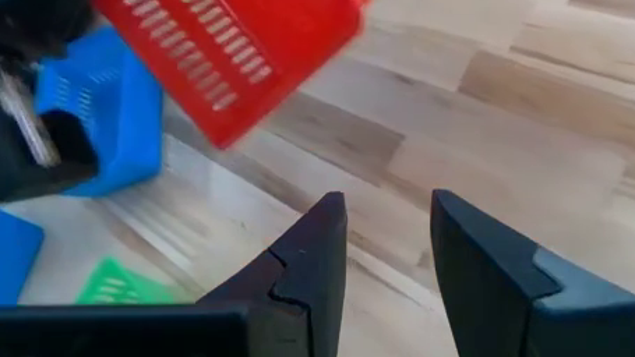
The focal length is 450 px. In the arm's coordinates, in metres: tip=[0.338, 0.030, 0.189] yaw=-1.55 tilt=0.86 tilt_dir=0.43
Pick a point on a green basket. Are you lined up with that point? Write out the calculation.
Green basket: pixel (115, 286)
Where the gripper would land if lowered vertically: (503, 281)
Offset right in the image ≈ -0.274 m
Offset up in the image ≈ 0.002 m
Image right, in the arm's axes = (cos(yaw), sin(yaw)) = (cos(-1.55), sin(-1.55)) = (0.021, -1.000)
Image up, in the arm's axes = (-sin(yaw), cos(yaw)) = (1.000, 0.021)
Move = offset right × image right + offset up × image up = -0.274 × (0.021, -1.000) + 0.002 × (1.000, 0.021) = (-0.004, 0.274) m
Goal = tip + move = (0.338, 0.030) + (-0.004, 0.274) = (0.334, 0.304) m
Distance to move = √((-0.004)² + 0.274²) = 0.274 m
Lined up (within 0.02 m)? 0.274 ≥ 0.02, so no
